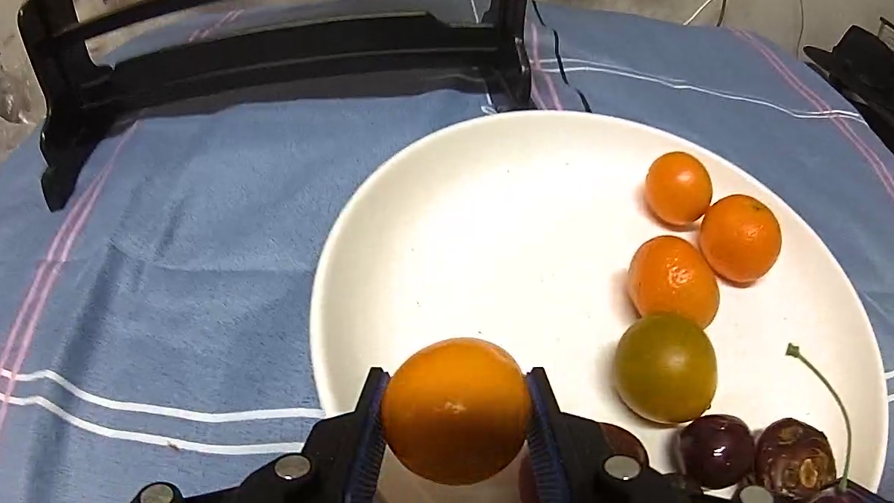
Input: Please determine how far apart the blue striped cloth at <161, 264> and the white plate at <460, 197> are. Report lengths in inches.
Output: The estimated distance from the white plate at <460, 197> to the blue striped cloth at <161, 264> is 6.2 in.
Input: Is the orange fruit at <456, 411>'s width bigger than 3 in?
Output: no
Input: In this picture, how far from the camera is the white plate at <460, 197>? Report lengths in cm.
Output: Measured from the camera, the white plate at <460, 197> is 21.6 cm away.
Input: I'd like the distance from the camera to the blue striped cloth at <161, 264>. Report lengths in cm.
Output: Relative to the camera, the blue striped cloth at <161, 264> sits at a depth of 20.1 cm.
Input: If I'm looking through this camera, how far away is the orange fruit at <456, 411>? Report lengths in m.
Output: The estimated depth of the orange fruit at <456, 411> from the camera is 0.094 m.
